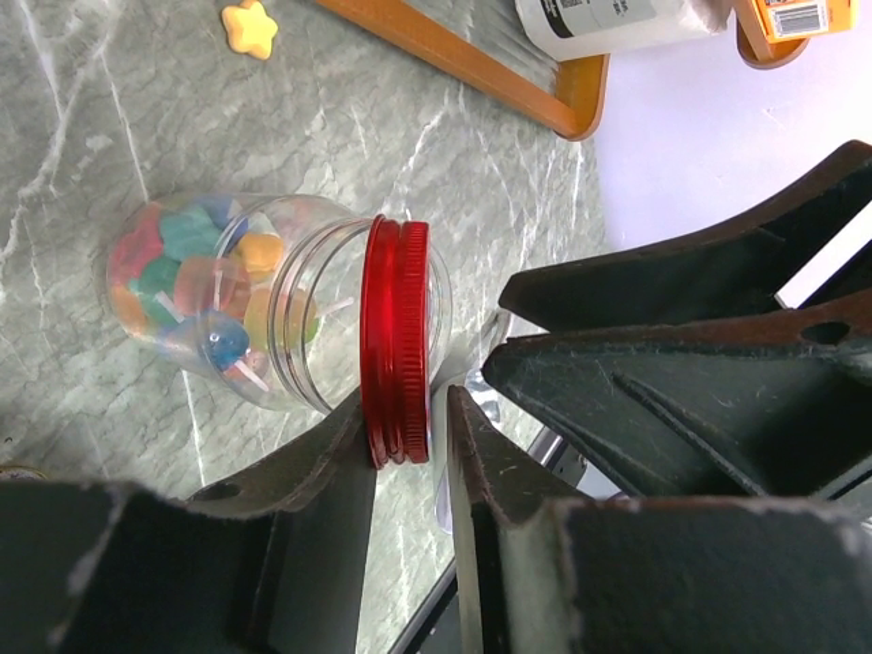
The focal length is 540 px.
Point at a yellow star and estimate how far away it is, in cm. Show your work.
Pixel: (250, 27)
Opposite edges: (229, 36), (275, 24)
Size in pixels = √((275 - 229)² + (36 - 24)²) = 48 px
Real size ≈ 2.1 cm
Depth = focal length · real size / size in pixels = 540 · 2.1 / 48 = 23.6 cm
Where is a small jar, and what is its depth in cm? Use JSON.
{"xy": [237, 285], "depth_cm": 18.6}
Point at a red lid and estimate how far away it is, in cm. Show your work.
Pixel: (395, 375)
Opposite edges: (360, 341), (427, 341)
Size in pixels = 427 - 360 = 67 px
Real size ≈ 1.4 cm
Depth = focal length · real size / size in pixels = 540 · 1.4 / 67 = 11.3 cm
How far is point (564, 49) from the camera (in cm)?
37.4
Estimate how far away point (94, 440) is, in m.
0.221
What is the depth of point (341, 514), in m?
0.097
